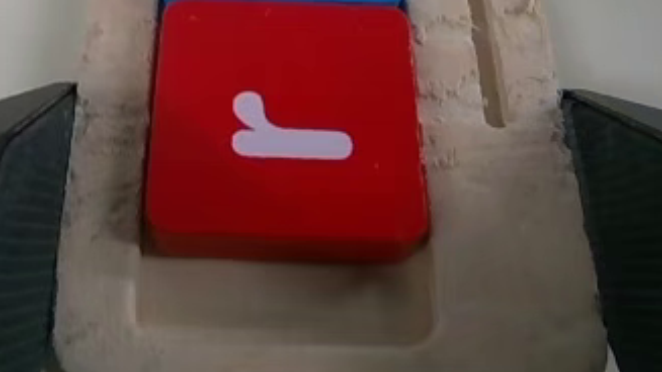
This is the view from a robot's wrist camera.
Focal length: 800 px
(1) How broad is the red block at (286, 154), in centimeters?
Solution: 3.0
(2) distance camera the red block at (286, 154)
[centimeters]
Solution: 8.9
